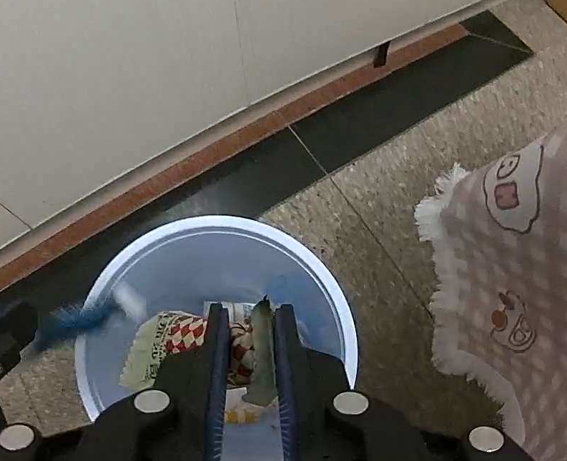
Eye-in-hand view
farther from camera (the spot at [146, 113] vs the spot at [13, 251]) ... spot at [13, 251]
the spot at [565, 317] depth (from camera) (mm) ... 240
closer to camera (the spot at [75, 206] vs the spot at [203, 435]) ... spot at [203, 435]
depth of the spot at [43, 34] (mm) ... 348
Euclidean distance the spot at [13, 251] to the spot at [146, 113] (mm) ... 336
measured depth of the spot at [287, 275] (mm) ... 429
